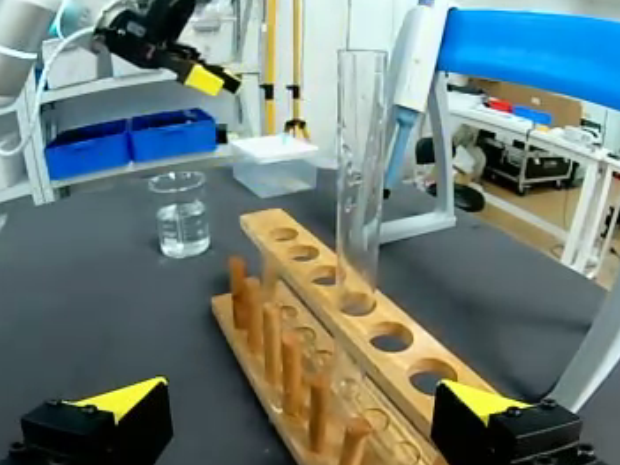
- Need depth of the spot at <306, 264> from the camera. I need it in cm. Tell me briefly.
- The depth at the spot at <306, 264> is 22.6cm.
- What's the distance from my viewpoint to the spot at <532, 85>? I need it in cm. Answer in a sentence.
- In this image, the depth of the spot at <532, 85> is roughly 23.1cm.
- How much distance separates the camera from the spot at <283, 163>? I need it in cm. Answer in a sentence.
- The camera sees the spot at <283, 163> at a depth of 55.6cm.
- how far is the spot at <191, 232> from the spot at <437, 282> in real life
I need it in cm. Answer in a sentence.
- Measured in 3D, the distance from the spot at <437, 282> to the spot at <191, 232> is 26.3cm.
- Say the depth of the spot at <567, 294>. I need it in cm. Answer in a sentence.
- In camera coordinates, the spot at <567, 294> has a depth of 33.2cm.
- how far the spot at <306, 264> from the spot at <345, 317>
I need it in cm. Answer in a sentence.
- The real-world distance between the spot at <306, 264> and the spot at <345, 317> is approximately 5.4cm.
